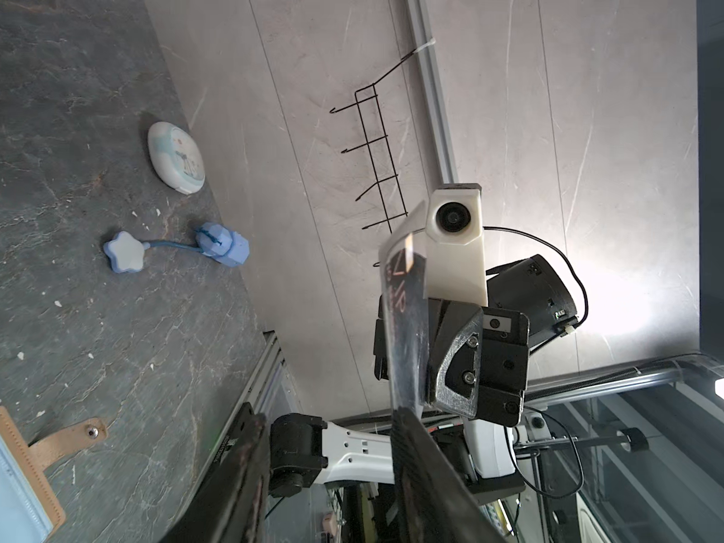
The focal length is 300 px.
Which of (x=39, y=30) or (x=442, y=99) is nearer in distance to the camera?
(x=39, y=30)

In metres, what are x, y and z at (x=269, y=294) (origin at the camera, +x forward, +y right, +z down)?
(0.717, -0.228, 0.049)

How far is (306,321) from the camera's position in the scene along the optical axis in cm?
73.8

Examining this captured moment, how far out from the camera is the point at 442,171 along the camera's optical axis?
0.611 m

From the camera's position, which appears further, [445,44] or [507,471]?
[445,44]

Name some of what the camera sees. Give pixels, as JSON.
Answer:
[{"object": "card", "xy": [405, 329]}]

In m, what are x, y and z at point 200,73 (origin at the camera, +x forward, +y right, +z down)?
(0.576, -0.334, -0.381)

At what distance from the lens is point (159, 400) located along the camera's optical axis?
1.162 feet

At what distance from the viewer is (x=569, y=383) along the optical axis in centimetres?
77.2

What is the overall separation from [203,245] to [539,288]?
0.463m

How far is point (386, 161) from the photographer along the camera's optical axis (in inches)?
24.76

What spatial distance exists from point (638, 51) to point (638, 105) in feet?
0.282

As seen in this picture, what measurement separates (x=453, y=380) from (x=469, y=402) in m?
0.014

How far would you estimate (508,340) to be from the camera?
216 millimetres

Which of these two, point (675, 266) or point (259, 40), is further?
point (675, 266)

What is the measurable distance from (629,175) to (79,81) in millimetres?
920

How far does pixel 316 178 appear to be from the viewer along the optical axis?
643mm

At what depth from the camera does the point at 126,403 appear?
1.019ft
